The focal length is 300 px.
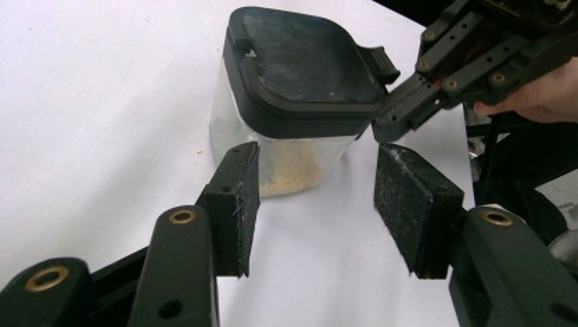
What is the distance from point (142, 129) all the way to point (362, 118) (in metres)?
0.142

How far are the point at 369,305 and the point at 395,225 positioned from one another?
0.116 m

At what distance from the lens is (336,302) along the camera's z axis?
0.584ft

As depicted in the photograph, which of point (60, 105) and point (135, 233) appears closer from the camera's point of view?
point (135, 233)

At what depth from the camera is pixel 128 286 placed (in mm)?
65

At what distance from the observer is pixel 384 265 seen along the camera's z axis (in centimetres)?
20.2

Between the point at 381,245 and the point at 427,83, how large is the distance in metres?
0.111

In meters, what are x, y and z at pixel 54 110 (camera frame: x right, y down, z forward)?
(-0.146, -0.033, 0.185)

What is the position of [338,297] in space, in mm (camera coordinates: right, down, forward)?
(30, 80, 180)

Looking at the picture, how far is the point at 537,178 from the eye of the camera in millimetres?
440

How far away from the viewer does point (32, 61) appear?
19.9 cm

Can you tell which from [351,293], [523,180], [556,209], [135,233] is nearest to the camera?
[135,233]

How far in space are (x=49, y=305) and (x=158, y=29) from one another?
10.17 inches

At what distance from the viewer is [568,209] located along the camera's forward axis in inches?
52.33

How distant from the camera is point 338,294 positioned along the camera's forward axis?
7.14 inches

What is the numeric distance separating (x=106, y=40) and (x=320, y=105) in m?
0.193

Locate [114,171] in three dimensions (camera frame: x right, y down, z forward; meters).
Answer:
(-0.103, 0.005, 0.177)

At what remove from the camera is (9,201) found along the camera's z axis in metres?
0.151

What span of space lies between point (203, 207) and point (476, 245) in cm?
6.3

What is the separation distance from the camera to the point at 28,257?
0.464 ft

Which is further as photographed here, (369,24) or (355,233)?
(369,24)

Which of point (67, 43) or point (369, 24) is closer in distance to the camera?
point (67, 43)

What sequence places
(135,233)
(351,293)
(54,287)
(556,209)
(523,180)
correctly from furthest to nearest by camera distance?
(523,180), (556,209), (351,293), (135,233), (54,287)
